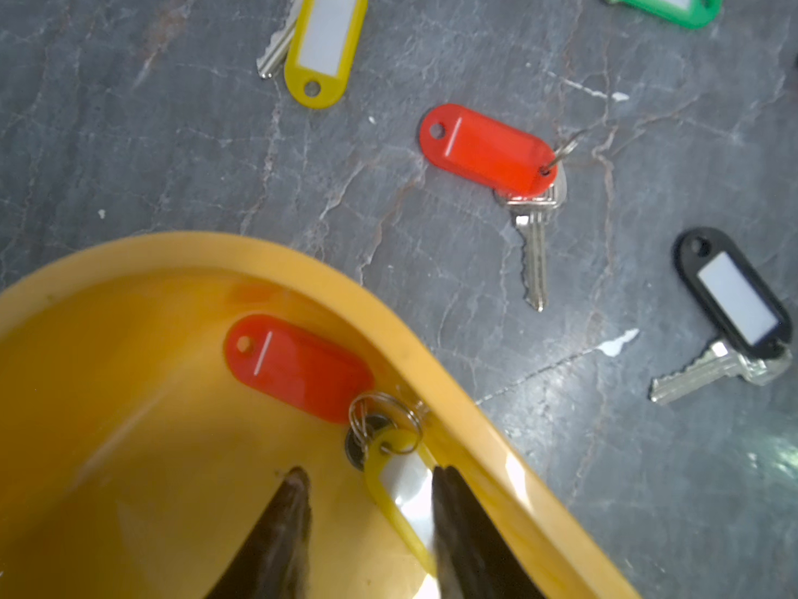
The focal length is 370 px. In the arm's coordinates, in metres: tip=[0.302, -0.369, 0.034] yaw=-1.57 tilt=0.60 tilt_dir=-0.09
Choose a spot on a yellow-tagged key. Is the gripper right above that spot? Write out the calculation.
Yellow-tagged key: at (403, 489)
Where the gripper would land: (367, 455)
Error right in the image ≈ 0.011 m
Error up in the image ≈ -0.009 m
Image right, in the arm's axes = (cos(yaw), sin(yaw)) = (cos(-1.57), sin(-1.57)) = (0.001, -1.000)
Image up, in the arm's axes = (-sin(yaw), cos(yaw)) = (1.000, 0.001)
Move = error right × image right + error up × image up = 0.011 × (0.001, -1.000) + (-0.009) × (1.000, 0.001) = (-0.009, -0.011) m
Target = tip + move = (0.302, -0.369) + (-0.009, -0.011) = (0.293, -0.380) m
Distance to move = √((-0.009)² + (-0.011)²) = 0.014 m
Lined up (within 0.02 m)? 0.014 < 0.02, so yes
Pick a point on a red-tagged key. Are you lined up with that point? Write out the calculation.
Red-tagged key: at (298, 366)
Where the gripper would land: (367, 455)
Error right in the image ≈ -0.022 m
Error up in the image ≈ 0.026 m
Image right, in the arm's axes = (cos(yaw), sin(yaw)) = (cos(-1.57), sin(-1.57)) = (0.001, -1.000)
Image up, in the arm's axes = (-sin(yaw), cos(yaw)) = (1.000, 0.001)
Move = error right × image right + error up × image up = -0.022 × (0.001, -1.000) + 0.026 × (1.000, 0.001) = (0.026, 0.022) m
Target = tip + move = (0.302, -0.369) + (0.026, 0.022) = (0.328, -0.347) m
Distance to move = √(0.026² + 0.022²) = 0.034 m
Lined up (within 0.02 m)? 0.034 ≥ 0.02, so no
